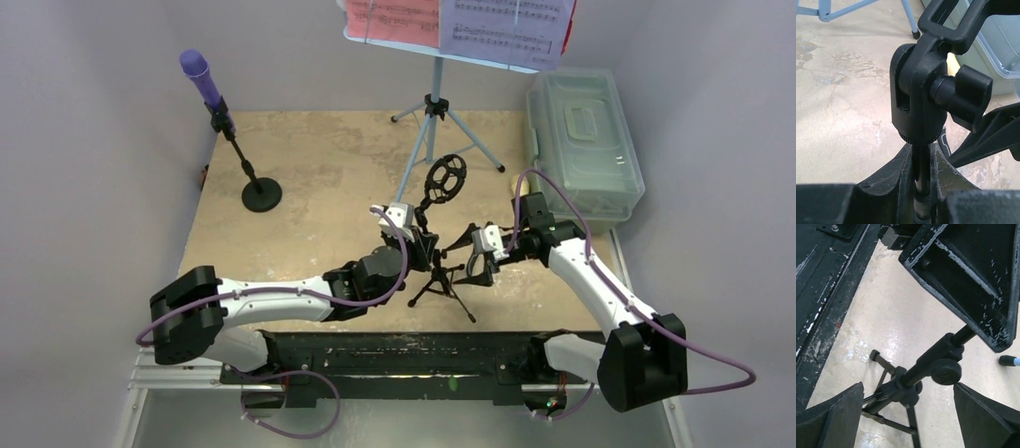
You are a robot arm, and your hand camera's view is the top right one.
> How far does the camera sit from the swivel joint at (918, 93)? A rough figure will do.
Seen from the camera, the swivel joint at (918, 93) lies at a depth of 67 mm.
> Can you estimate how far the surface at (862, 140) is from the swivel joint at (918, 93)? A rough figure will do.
Measured in 3D, the distance from the swivel joint at (918, 93) to the surface at (862, 140) is 286 mm.
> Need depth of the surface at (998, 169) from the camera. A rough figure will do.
The surface at (998, 169) appears at a camera distance of 405 mm.
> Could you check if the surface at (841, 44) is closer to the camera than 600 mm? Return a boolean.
True
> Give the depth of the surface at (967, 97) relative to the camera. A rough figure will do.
The z-distance from the camera to the surface at (967, 97) is 60 mm.
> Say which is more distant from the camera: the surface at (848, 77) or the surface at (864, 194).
Comparing the surface at (864, 194) and the surface at (848, 77), the more distant object is the surface at (848, 77).
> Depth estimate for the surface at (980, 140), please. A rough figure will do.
In this image, the depth of the surface at (980, 140) is roughly 171 mm.
